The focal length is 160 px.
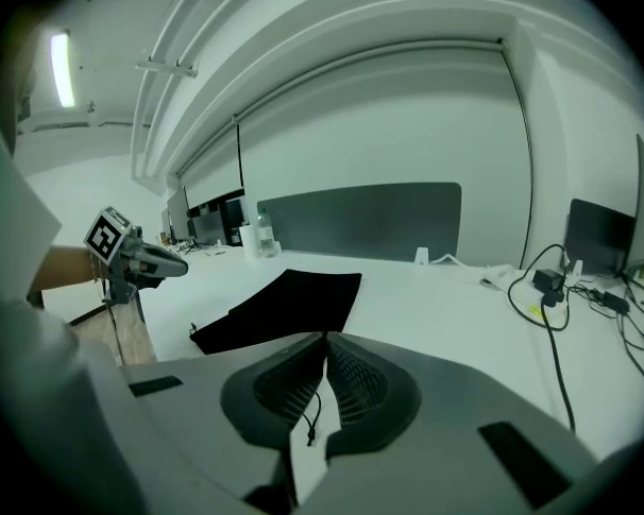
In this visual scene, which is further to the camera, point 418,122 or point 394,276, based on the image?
point 418,122

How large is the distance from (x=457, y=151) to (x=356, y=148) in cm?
45.2

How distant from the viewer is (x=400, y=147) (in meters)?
0.575

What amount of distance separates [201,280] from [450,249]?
85.6 cm

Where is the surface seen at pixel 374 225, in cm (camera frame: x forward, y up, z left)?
(50.1, 10.4, -17.1)

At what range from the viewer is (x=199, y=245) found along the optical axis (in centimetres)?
122.6

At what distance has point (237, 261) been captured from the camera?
2.293 feet

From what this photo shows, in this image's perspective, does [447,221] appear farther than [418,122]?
No

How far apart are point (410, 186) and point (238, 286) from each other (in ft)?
1.947

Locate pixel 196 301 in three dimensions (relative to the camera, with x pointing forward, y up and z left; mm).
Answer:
(388, -126, 360)

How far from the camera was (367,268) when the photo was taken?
0.487 meters

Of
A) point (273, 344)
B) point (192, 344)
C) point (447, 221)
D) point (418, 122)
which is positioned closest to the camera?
point (273, 344)

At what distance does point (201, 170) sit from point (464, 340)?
2372mm

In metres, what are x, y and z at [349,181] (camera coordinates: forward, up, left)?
(0.744, 0.381, -0.133)

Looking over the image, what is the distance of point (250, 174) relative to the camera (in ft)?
3.531

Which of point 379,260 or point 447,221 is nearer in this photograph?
point 447,221

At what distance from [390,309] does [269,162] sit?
1.102 metres

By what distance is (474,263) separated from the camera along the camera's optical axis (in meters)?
0.563

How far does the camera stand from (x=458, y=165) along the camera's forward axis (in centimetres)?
48.0

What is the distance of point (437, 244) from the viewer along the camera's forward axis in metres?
0.421

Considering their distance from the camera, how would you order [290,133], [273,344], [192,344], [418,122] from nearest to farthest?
[273,344], [192,344], [418,122], [290,133]

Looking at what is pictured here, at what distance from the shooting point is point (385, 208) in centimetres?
46.5

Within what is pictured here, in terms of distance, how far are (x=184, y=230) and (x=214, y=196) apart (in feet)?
1.943
